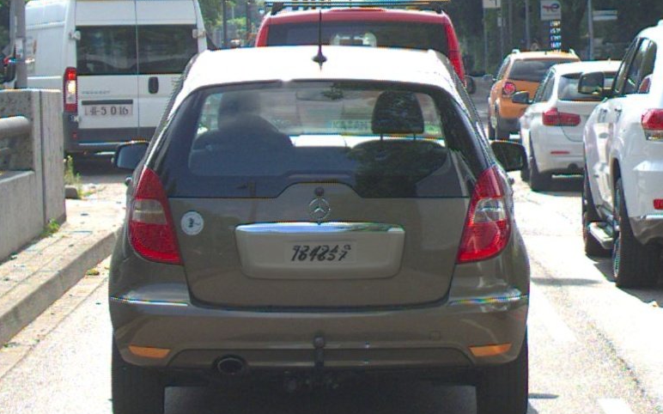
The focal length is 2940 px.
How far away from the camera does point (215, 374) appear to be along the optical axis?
497 inches

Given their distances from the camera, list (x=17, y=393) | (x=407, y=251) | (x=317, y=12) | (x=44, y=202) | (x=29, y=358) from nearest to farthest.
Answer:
(x=407, y=251) < (x=17, y=393) < (x=29, y=358) < (x=44, y=202) < (x=317, y=12)

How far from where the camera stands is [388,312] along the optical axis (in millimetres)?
12249

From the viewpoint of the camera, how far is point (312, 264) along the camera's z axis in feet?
40.3

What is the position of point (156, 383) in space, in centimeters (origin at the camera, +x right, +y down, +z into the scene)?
(-74, 74, 1246)

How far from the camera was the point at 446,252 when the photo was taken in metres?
12.2

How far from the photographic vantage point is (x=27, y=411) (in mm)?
13031

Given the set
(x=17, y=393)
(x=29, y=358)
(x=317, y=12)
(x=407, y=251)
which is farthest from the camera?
(x=317, y=12)

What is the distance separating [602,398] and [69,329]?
186 inches

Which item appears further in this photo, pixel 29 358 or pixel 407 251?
pixel 29 358

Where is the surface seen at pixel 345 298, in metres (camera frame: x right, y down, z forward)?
(0.06, 0.38, 12.20)

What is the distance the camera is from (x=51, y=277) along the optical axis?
60.9 ft

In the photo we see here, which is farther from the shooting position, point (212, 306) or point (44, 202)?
point (44, 202)

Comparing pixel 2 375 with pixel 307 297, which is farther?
pixel 2 375

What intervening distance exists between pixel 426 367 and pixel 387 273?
0.43m

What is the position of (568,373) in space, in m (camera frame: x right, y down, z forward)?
(1.17, 0.81, 14.48)

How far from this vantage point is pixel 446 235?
12231 millimetres

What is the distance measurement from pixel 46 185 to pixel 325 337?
30.6 feet

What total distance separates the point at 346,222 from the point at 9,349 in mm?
3446

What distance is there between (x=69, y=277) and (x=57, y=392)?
4.87 metres

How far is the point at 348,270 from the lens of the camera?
12346 mm

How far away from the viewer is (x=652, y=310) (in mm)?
17955

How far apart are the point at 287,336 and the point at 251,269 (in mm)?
316
